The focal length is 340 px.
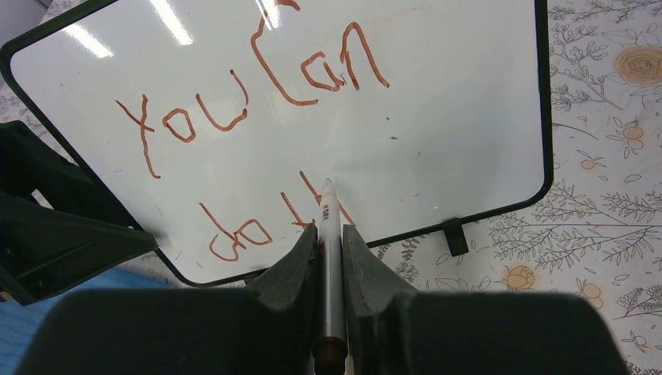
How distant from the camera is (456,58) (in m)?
0.183

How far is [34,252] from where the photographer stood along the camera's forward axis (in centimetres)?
21.2

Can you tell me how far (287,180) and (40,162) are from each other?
182 millimetres

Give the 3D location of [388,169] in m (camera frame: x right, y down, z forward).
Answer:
(0.036, -0.015, 0.223)

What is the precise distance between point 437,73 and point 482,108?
0.116 feet

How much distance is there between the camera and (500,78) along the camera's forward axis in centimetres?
18.7

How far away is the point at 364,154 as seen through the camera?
0.715 ft

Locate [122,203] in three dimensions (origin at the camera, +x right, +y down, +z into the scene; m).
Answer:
(-0.157, 0.009, 0.249)

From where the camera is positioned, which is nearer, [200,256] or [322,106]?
[322,106]

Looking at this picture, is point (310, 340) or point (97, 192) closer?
point (310, 340)

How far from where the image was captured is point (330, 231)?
144mm

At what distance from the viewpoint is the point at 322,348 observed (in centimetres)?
8.3

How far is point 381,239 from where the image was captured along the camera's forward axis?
254 mm

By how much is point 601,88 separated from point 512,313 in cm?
33.6

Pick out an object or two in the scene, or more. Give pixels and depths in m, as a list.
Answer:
- white marker (327,205): 0.177 m

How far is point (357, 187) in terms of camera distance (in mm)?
232

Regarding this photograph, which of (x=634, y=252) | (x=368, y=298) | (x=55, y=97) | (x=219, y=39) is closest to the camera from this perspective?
(x=368, y=298)
